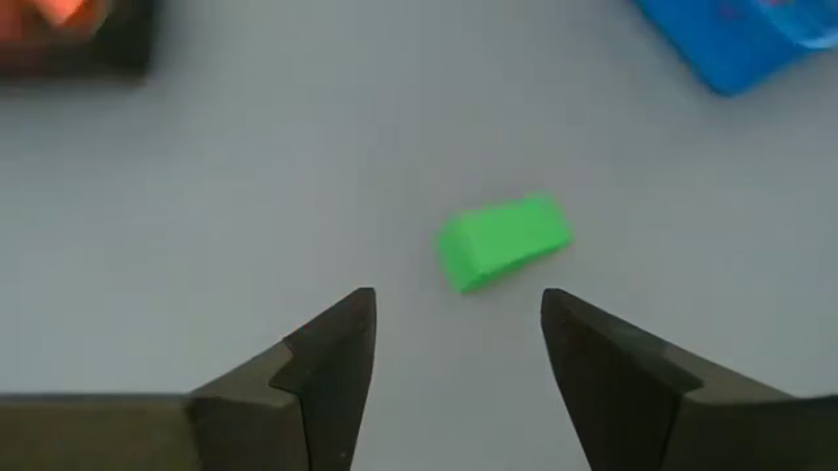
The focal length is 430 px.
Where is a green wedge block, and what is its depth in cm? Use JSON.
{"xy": [504, 244], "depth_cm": 20.1}
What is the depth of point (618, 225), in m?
0.222
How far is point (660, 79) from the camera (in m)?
0.250
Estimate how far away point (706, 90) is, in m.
0.248
